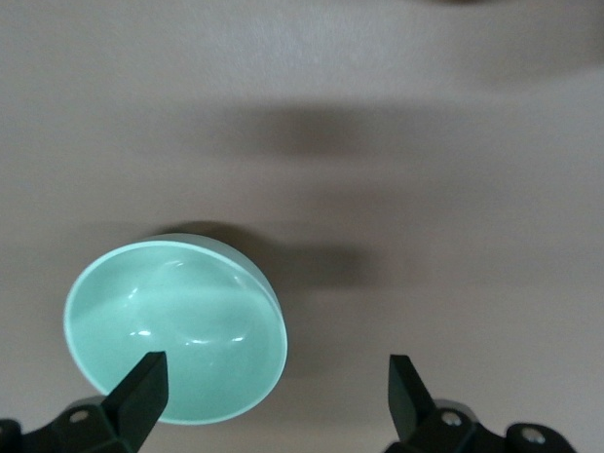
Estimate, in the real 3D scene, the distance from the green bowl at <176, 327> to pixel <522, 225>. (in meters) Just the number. 0.257
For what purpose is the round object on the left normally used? It is a bowl, which is normally used for holding or serving food.
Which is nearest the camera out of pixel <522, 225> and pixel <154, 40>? pixel <154, 40>
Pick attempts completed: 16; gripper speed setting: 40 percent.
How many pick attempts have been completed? A total of 16 pick attempts have been completed.
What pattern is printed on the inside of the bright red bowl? The bowl is plain mint green.
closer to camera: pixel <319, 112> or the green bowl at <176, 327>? pixel <319, 112>
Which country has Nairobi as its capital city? Nairobi is the capital city of Kenya.
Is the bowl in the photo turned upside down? No, its open side is facing the camera.
